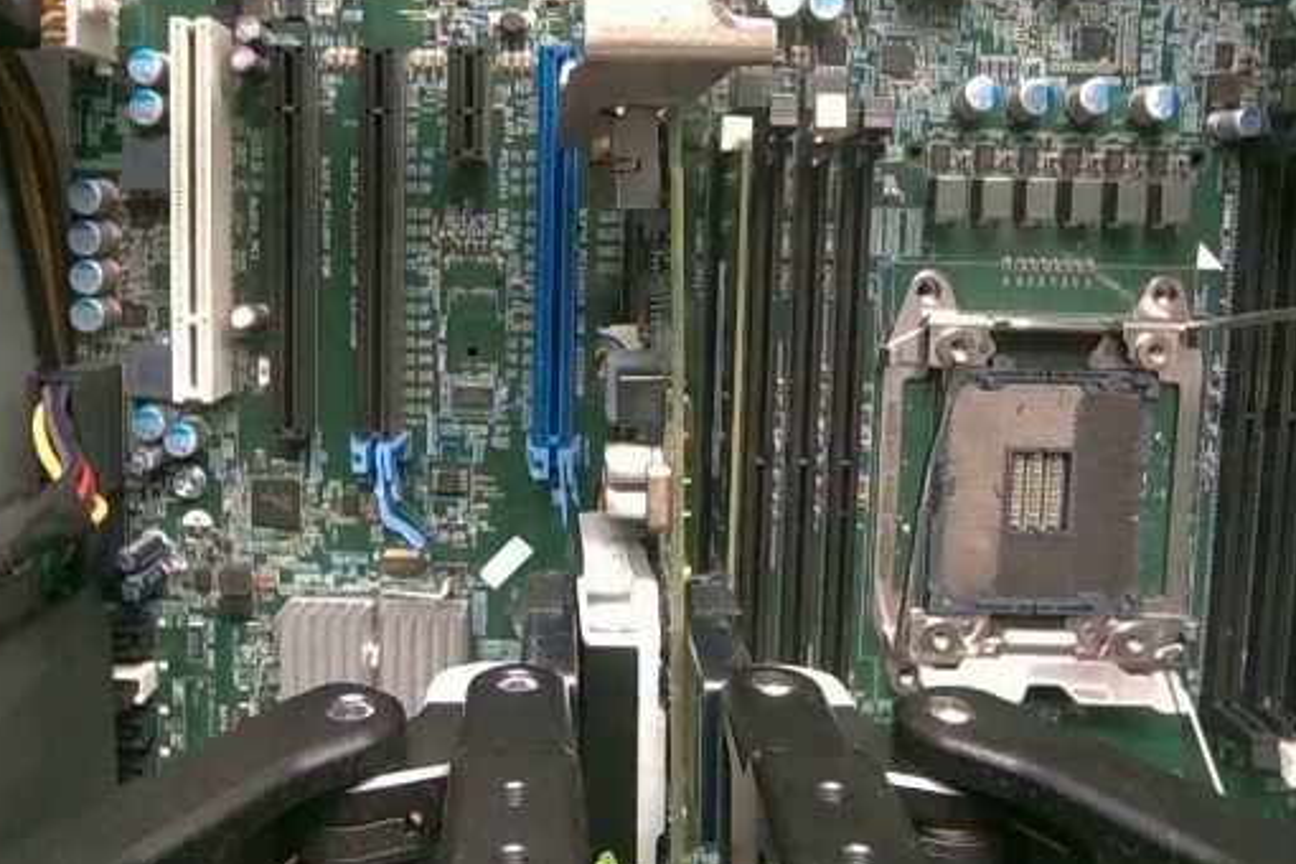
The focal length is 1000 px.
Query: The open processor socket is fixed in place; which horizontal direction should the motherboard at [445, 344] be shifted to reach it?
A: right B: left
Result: A
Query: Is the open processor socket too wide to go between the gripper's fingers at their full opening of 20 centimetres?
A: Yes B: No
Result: B
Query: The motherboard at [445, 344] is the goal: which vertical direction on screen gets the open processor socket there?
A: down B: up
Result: B
